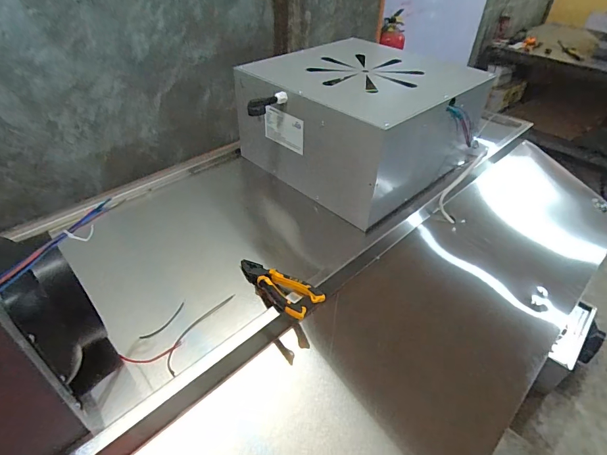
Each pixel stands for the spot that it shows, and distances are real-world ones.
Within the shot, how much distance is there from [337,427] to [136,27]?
117.3 cm

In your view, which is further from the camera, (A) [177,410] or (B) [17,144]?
(B) [17,144]

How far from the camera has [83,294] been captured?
44.9 cm

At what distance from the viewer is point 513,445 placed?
1.366m

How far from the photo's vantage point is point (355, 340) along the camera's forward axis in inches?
25.07

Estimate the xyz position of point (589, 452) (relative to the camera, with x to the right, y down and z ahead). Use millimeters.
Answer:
(1068, 841, 1379)

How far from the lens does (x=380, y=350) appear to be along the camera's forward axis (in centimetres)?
64.5

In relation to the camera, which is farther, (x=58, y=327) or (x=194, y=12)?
(x=194, y=12)

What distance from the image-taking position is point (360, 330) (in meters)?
0.646

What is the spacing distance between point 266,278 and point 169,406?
21.9cm

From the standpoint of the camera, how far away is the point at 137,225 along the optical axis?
2.747 feet

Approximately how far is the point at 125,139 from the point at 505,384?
126.5cm

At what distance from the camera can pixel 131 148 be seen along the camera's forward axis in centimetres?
128.0

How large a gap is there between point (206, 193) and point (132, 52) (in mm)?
529

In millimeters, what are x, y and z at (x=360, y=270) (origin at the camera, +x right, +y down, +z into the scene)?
(107, 80, 690)

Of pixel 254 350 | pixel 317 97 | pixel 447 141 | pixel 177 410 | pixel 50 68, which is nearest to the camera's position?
pixel 177 410

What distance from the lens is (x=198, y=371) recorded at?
498 mm

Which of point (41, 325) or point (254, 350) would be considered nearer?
point (41, 325)

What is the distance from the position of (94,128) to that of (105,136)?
0.043 metres

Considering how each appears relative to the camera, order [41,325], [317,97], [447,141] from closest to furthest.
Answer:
[41,325] → [317,97] → [447,141]

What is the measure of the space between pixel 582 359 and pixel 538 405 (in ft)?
0.823

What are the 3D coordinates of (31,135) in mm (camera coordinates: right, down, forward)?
(-777, -264, 1057)

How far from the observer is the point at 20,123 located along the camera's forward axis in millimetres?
1015
